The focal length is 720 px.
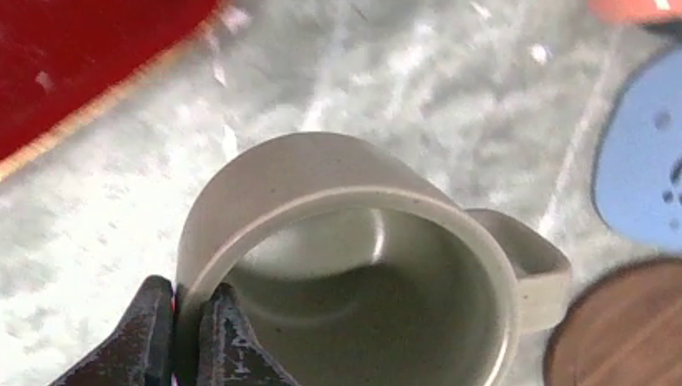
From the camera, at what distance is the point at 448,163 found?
11.14 inches

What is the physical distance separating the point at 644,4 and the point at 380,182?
0.109 meters

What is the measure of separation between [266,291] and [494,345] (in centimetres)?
5.5

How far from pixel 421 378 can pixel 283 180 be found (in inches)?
2.13

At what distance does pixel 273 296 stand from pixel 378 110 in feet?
0.369

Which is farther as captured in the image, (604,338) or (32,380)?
(604,338)

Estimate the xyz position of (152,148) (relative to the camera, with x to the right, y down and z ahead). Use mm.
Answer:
(-67, -16, 249)

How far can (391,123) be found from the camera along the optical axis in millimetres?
271

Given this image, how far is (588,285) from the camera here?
1.057 ft

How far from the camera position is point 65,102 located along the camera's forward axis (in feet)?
0.742

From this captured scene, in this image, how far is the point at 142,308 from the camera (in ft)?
0.385

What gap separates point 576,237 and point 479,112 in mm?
73

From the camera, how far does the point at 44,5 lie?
219 millimetres

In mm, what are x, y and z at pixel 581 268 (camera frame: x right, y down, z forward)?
(98, 32, 318)

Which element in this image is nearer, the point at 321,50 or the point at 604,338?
the point at 321,50

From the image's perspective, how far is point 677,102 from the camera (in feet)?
0.974

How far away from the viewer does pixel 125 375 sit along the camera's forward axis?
0.089 meters

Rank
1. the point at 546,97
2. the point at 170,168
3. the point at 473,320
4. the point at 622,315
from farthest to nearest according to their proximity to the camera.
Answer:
the point at 622,315 > the point at 546,97 > the point at 170,168 > the point at 473,320

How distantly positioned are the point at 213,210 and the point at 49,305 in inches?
5.90

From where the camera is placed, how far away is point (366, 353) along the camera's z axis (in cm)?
16.6

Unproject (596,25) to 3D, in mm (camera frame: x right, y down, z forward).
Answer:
(91, -60, 279)

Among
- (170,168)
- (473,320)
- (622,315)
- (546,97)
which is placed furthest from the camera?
(622,315)
